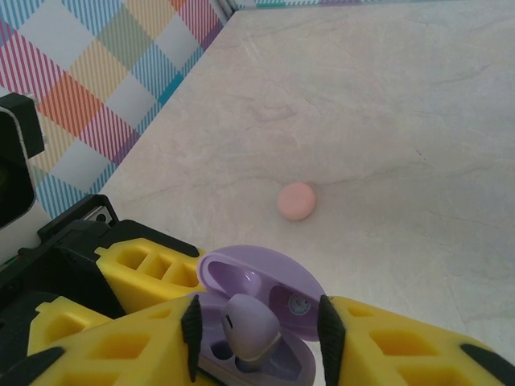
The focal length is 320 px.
Prompt: If the camera moved only as far as the earbud at 251,326 is away, would it still fall short of the pink disc?
Response: yes

Prompt: A robot reported the pink disc as the less distant object compared with the earbud at 251,326. Was that report accurate?
Response: no

